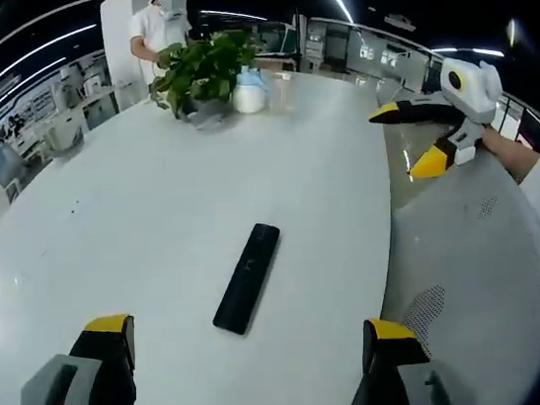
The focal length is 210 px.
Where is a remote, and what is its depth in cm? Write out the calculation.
Pixel: (246, 278)
Opposite edges: (233, 272), (265, 284)
Apparent size = √((265 - 233)² + (284 - 272)²) = 34 px
Physical size ≈ 4.0 cm
Distance from the camera = focal length × physical size / apparent size = 210 × 4.0 / 34 = 24.7 cm
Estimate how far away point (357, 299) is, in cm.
21.9
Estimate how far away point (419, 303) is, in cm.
19.5
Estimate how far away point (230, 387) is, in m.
0.161
